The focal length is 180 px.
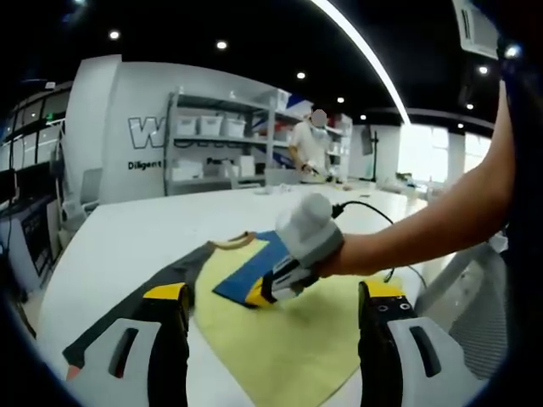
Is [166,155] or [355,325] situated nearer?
[355,325]

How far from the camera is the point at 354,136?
531.5 cm

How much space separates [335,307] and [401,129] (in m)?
6.00

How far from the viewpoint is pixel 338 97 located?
393.5cm

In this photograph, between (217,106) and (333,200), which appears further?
(217,106)

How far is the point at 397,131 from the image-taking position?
4331 mm

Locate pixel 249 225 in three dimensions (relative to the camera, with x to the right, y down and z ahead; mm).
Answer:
(-90, 75, 623)

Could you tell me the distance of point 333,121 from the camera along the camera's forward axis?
4.74 meters

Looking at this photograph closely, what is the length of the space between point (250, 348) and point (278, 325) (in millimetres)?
58

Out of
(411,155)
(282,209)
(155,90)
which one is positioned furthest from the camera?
(411,155)

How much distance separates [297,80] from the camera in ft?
11.67

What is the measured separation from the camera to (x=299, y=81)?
3.62m

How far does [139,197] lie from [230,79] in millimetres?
2455

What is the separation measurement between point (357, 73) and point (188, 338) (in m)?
4.55

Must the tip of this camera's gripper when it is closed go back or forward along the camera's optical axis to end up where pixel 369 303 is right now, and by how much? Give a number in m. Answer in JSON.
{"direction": "back", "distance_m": 0.048}

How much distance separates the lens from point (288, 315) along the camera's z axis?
0.24 meters

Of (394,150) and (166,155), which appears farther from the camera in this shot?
(394,150)

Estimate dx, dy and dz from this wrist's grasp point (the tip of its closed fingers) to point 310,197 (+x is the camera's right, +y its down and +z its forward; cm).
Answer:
(4.2, -5.8, 7.8)

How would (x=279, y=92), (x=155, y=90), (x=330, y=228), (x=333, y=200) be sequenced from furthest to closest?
1. (x=279, y=92)
2. (x=155, y=90)
3. (x=333, y=200)
4. (x=330, y=228)

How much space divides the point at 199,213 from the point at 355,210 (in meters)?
0.76

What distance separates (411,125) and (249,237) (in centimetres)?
597.7

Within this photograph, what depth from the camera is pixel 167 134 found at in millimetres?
2091

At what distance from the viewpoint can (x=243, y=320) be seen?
0.23 m

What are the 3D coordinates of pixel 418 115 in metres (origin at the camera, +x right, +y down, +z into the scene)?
(4.283, -2.627, 3.646)

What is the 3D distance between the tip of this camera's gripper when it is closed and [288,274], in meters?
0.12

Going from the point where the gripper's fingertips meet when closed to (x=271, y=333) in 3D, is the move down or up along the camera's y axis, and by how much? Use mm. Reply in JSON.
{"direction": "down", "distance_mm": 131}

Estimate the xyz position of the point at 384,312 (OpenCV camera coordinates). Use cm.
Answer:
(5.4, 5.4, 6.5)
